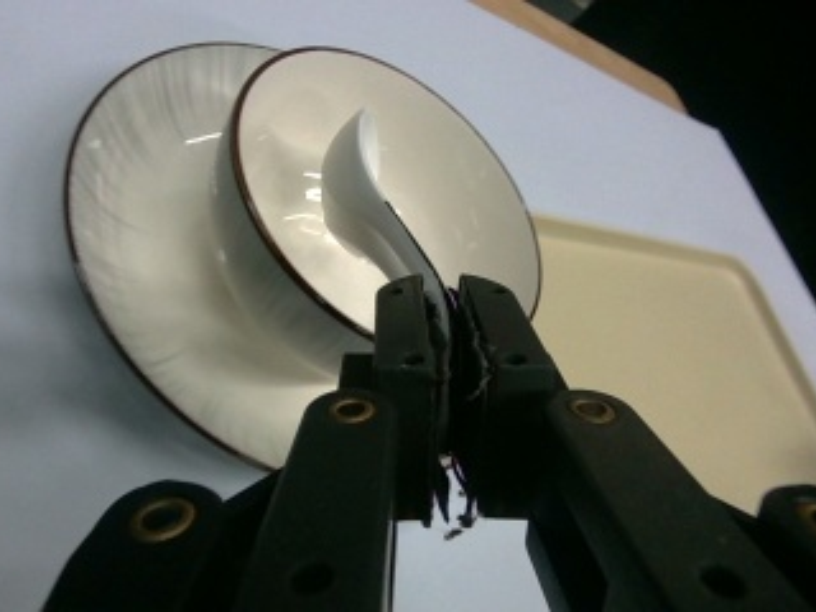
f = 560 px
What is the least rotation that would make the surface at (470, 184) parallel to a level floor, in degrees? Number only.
48
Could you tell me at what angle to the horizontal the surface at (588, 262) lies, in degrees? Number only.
1
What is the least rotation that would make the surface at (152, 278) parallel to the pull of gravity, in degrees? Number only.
73
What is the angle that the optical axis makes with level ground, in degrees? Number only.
44
